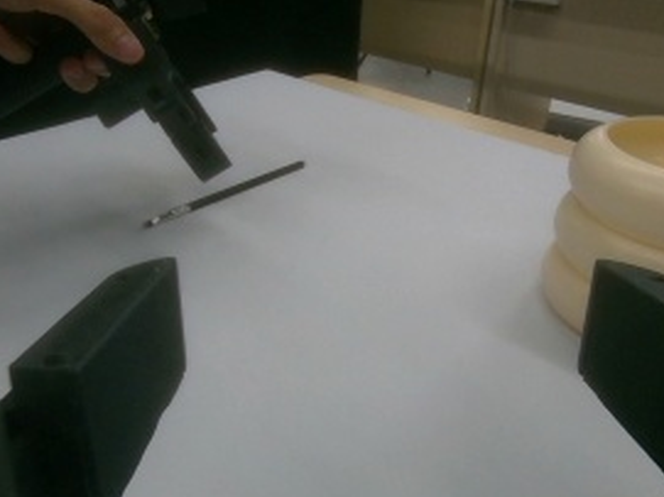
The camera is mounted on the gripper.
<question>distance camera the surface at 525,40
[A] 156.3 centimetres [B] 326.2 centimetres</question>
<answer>[A] 156.3 centimetres</answer>
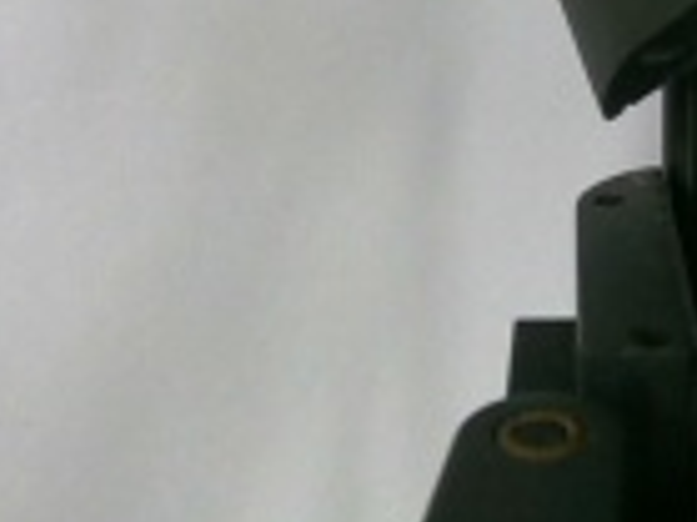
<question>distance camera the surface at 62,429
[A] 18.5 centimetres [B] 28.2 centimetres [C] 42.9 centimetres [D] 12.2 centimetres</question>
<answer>[A] 18.5 centimetres</answer>
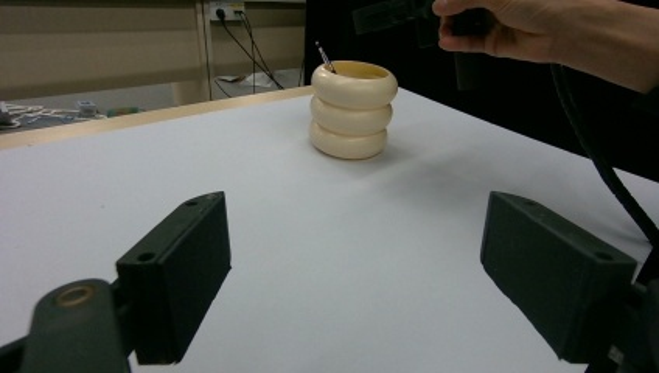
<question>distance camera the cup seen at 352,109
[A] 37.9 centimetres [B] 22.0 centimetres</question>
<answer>[A] 37.9 centimetres</answer>
